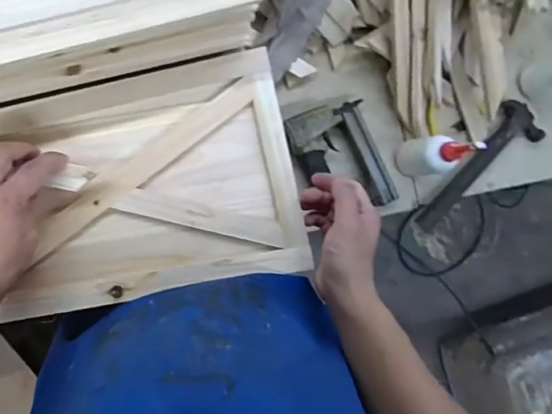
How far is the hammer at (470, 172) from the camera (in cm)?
76.9
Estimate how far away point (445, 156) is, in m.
0.662
